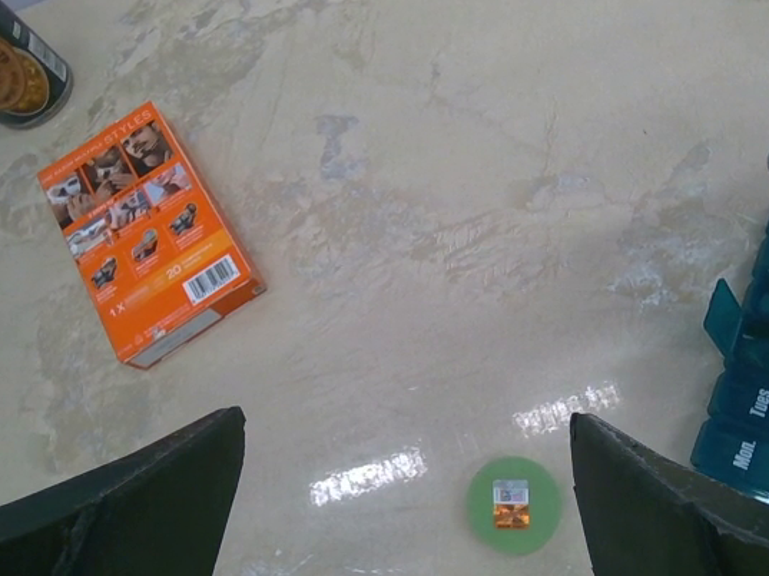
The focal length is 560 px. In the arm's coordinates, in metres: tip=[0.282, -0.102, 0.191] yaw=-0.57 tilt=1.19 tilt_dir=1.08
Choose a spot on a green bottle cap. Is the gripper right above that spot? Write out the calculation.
Green bottle cap: pixel (514, 497)
Going straight down, the gripper lands at: (473, 476)
Offset right in the picture ≈ 0.021 m
Offset up in the picture ≈ -0.011 m
Picture right, in the arm's axes = (cos(yaw), sin(yaw)) = (cos(-0.57), sin(-0.57)) = (0.842, -0.540)
Picture up, in the arm's axes = (-sin(yaw), cos(yaw)) = (0.540, 0.842)
Move = offset right × picture right + offset up × picture up = 0.021 × (0.842, -0.540) + (-0.011) × (0.540, 0.842) = (0.012, -0.021) m
New position = tip + move = (0.282, -0.102) + (0.012, -0.021) = (0.294, -0.123) m
Distance to move = √(0.012² + (-0.021)²) = 0.024 m
Lined up (within 0.02 m)? 0.024 ≥ 0.02, so no
